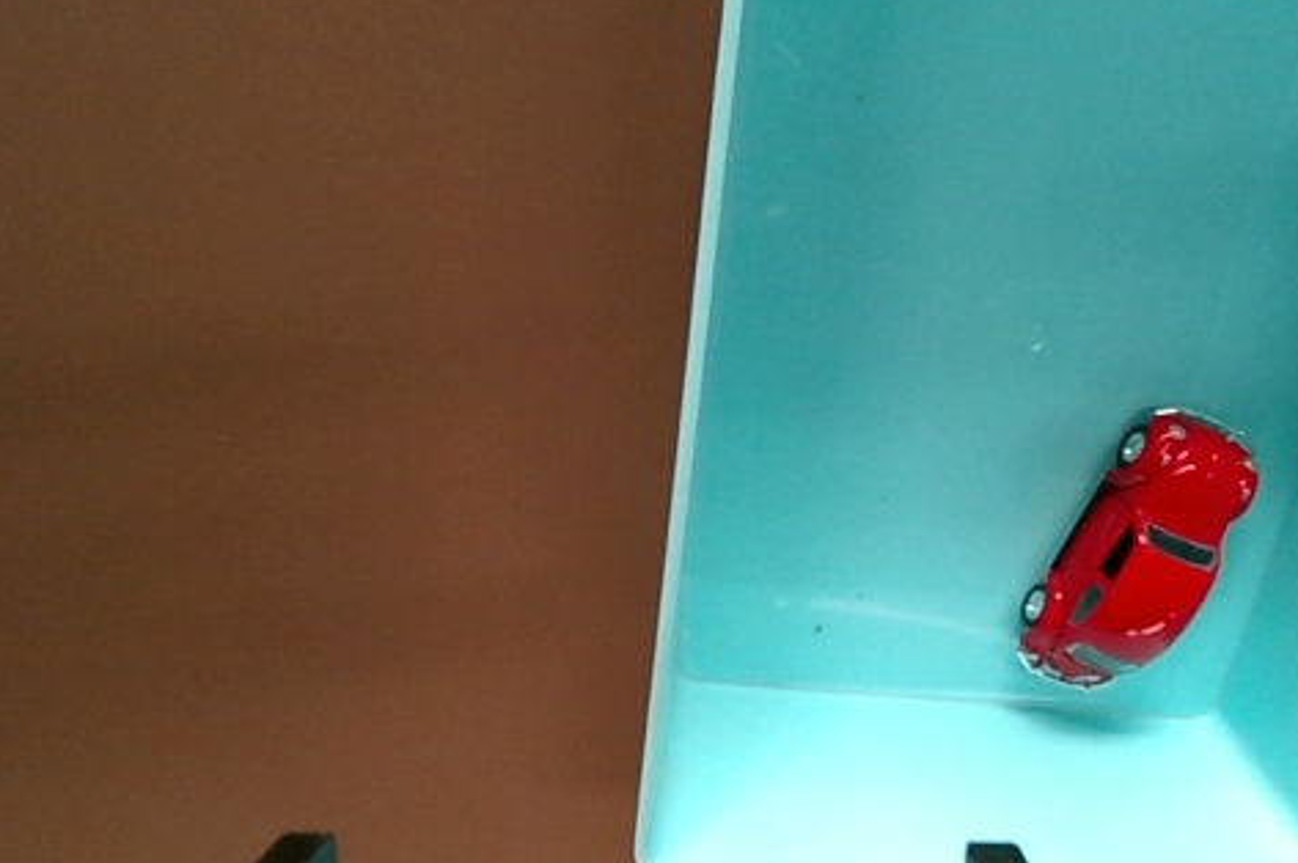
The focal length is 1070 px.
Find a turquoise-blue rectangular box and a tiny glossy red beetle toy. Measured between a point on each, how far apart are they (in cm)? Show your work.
Turquoise-blue rectangular box: pixel (944, 814), depth ≈ 36.5 cm
Tiny glossy red beetle toy: pixel (1142, 551), depth ≈ 35.8 cm
Difference across the image ≈ 11.2 cm
Depth difference = 36.5 − 35.8 = 0.7 cm
Straight-line distance = √(difference across the image² + depth difference²) = √(11.2² + 0.7²) = 11.2 cm
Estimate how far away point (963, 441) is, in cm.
37.3
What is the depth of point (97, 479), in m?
0.37
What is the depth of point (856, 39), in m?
0.32
